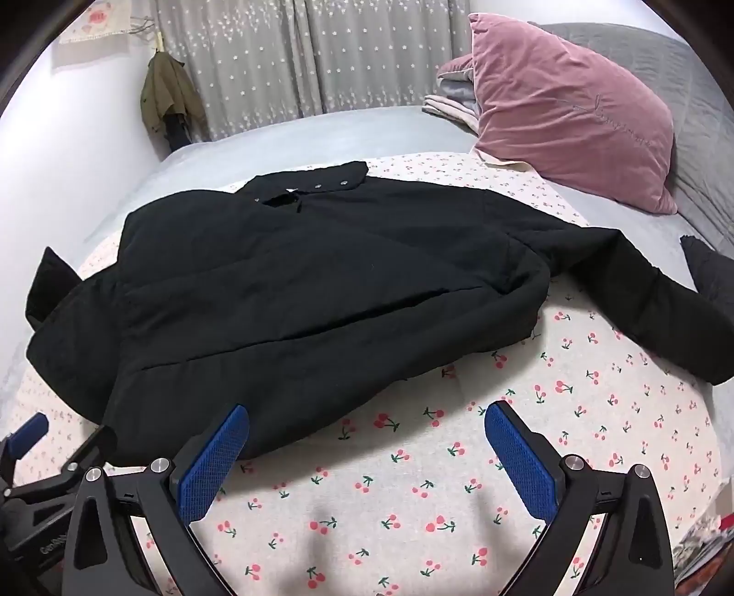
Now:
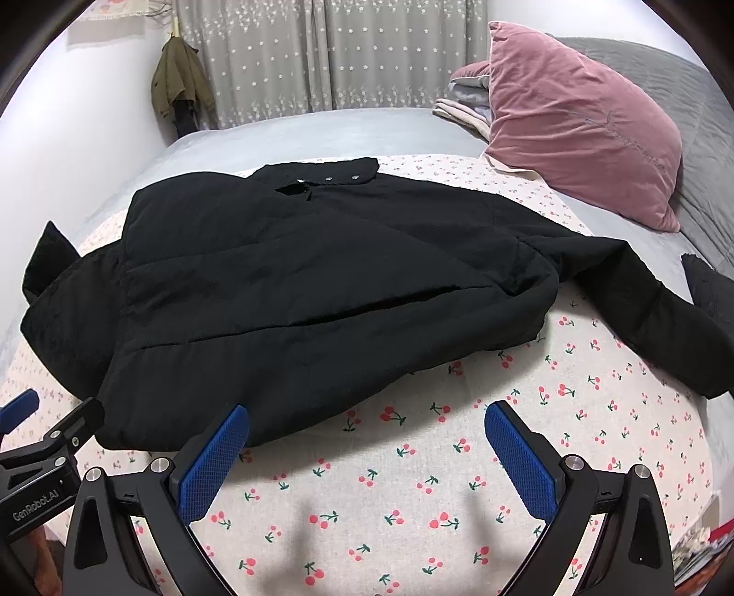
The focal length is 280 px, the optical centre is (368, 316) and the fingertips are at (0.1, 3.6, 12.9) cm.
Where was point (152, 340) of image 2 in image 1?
[153, 361]
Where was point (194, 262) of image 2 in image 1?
[188, 281]
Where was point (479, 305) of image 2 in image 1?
[469, 307]
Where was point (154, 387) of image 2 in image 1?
[157, 405]
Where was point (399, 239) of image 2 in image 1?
[386, 245]
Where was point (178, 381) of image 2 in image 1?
[179, 399]
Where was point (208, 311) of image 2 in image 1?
[204, 329]
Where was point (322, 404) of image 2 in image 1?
[316, 415]
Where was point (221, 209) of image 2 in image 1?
[212, 227]
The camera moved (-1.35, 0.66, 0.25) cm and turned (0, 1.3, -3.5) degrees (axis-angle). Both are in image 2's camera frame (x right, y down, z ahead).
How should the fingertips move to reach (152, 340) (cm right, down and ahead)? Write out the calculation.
Match in image 1: (153, 361)
Lens distortion: too large to triangulate
Depth ~ 18.2 cm
Right of the camera ~ -18.2 cm
Down from the camera ~ 2.0 cm
Offset = (right, down, depth) - fingertips = (-18.2, 2.0, 18.2) - (0.1, 3.6, 12.9) = (-18.3, -1.6, 5.3) cm
Would closing now pinch that exact spot? no
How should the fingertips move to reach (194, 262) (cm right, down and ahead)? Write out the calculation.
Match in image 1: (188, 281)
Lens distortion: too large to triangulate
Depth ~ 22.0 cm
Right of the camera ~ -16.3 cm
Down from the camera ~ -5.1 cm
Offset = (right, down, depth) - fingertips = (-16.3, -5.1, 22.0) - (0.1, 3.6, 12.9) = (-16.4, -8.7, 9.1) cm
Would closing now pinch that exact spot? no
